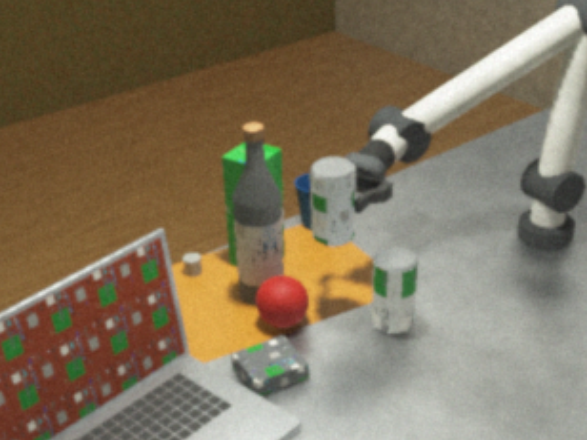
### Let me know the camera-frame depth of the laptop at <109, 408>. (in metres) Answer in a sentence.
Relative to the camera, the laptop at <109, 408> sits at a depth of 1.26 meters.

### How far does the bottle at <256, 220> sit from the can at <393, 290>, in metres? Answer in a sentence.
Measured point to point, the can at <393, 290> and the bottle at <256, 220> are 0.24 meters apart.

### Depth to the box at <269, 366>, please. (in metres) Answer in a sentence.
By my estimate, the box at <269, 366> is 1.31 meters from the camera.

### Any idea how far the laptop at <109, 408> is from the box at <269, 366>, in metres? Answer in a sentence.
A string stretched from the laptop at <109, 408> to the box at <269, 366> would measure 0.24 meters.

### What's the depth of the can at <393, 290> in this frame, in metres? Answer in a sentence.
The scene depth at the can at <393, 290> is 1.37 meters.

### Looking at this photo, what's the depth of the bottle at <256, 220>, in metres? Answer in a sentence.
From the lens, the bottle at <256, 220> is about 1.41 meters away.

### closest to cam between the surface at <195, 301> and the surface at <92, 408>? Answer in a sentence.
From the camera's viewpoint, the closer of the surface at <195, 301> and the surface at <92, 408> is the surface at <92, 408>.

